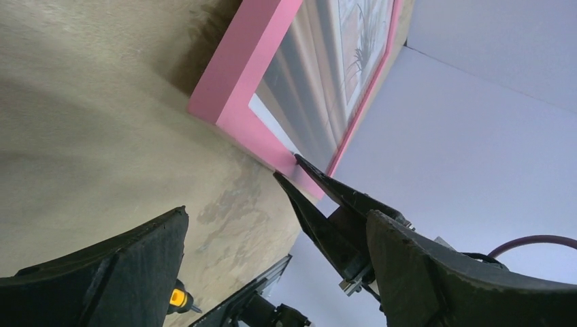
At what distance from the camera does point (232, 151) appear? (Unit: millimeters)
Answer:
About 261 millimeters from the camera.
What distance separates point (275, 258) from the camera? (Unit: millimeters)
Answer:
Maybe 715 millimeters.
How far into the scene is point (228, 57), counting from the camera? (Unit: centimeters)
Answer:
Maybe 15.1 centimeters.
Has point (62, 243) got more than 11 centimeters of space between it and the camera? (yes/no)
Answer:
Yes.
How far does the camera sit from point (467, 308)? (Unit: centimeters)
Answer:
Around 6.3 centimeters.
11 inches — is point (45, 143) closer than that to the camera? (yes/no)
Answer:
Yes.
